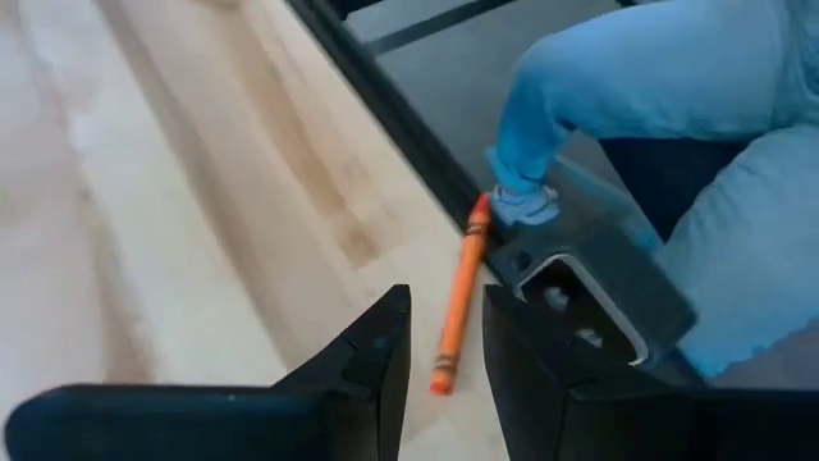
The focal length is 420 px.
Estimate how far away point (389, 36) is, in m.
1.315
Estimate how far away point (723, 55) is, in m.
0.517
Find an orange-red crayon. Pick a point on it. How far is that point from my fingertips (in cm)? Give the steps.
Where the fingertips would meet: at (450, 306), depth ≈ 11.0 cm
Orange-red crayon: at (444, 370), depth ≈ 16.3 cm
Forward = object depth − fingertip depth = 16.3 − 11.0 = 5.3 cm
Right of the fingertips ≈ 0.3 cm
Down from the fingertips ≈ 3.5 cm
Straight-line distance = √(forward² + right² + down²) = √(5.3² + 0.3² + 3.5²) = 6.4 cm
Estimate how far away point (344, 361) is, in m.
0.065
